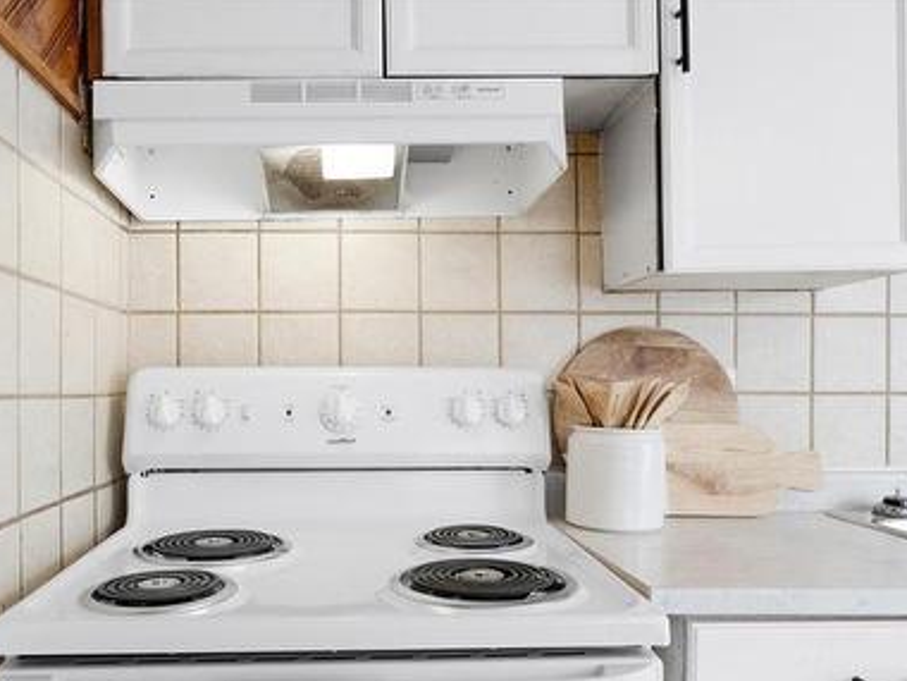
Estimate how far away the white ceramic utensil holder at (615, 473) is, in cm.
118.8
